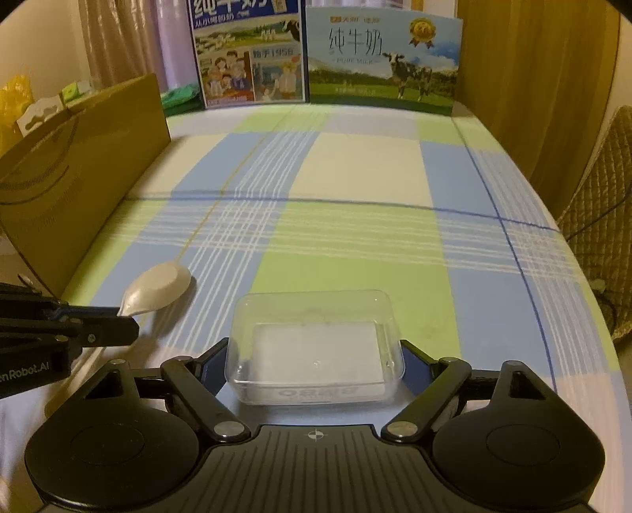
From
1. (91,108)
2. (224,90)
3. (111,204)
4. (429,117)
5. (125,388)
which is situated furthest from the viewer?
(224,90)

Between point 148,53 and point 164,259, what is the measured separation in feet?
5.20

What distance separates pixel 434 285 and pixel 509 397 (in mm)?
152

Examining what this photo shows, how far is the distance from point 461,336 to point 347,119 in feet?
1.27

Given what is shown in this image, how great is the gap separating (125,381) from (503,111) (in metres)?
0.80

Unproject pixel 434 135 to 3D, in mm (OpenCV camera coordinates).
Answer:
(183, -210, 392)

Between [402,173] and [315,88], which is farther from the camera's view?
[315,88]

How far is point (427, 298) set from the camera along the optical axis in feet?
0.65

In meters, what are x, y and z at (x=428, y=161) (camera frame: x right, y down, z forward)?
(0.142, -0.140, 0.334)

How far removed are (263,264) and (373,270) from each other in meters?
0.08

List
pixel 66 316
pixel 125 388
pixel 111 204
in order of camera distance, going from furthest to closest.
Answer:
1. pixel 111 204
2. pixel 66 316
3. pixel 125 388

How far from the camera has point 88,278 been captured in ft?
0.73

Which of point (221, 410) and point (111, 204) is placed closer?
point (221, 410)

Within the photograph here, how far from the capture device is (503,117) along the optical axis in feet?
1.76

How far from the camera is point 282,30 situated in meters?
0.38

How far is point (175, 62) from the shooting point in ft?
3.78

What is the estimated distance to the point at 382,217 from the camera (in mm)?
262

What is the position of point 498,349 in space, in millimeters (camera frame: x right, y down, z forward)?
(124, 52, 167)

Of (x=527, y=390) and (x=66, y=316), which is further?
(x=66, y=316)

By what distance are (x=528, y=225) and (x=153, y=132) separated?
50.8 cm

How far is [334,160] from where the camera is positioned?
333 mm

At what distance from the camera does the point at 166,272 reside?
19.1 cm

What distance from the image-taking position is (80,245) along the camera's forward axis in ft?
0.77
